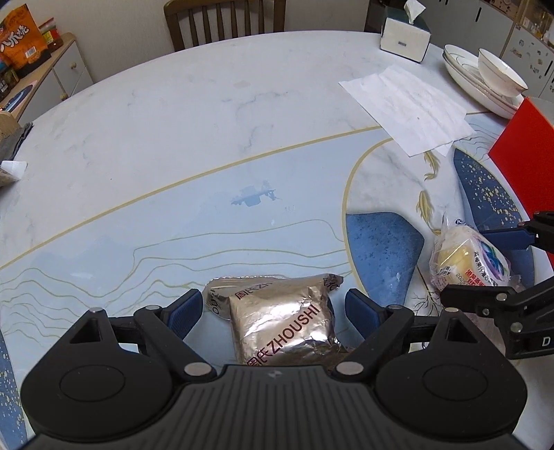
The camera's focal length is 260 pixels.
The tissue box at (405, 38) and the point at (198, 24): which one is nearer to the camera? The tissue box at (405, 38).
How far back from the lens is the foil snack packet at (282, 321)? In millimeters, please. Approx. 123 mm.
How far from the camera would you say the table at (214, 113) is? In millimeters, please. Approx. 264 mm.
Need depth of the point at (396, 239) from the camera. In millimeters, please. Approx. 196 mm.
